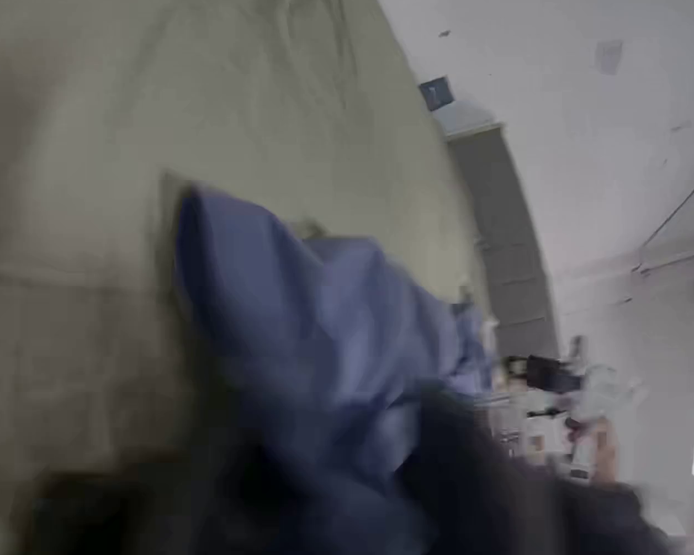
Measured from the camera, the spot at (x=521, y=271) is 1134 millimetres away.
Relative to the camera, the spot at (x=528, y=229) sits at a depth of 1160 millimetres.
The camera sees the spot at (x=231, y=66) at a depth of 132 millimetres.
The actual distance between the spot at (x=519, y=220) and the spot at (x=503, y=147) is close to 400 millimetres.
Relative to the camera, the spot at (x=503, y=147) sits at a depth of 1298 millimetres.
From where the picture was taken, the spot at (x=231, y=126) is about 130 millimetres away.
In the real scene, the spot at (x=528, y=229) and the spot at (x=577, y=112) are separated by 866 millimetres, point to point.
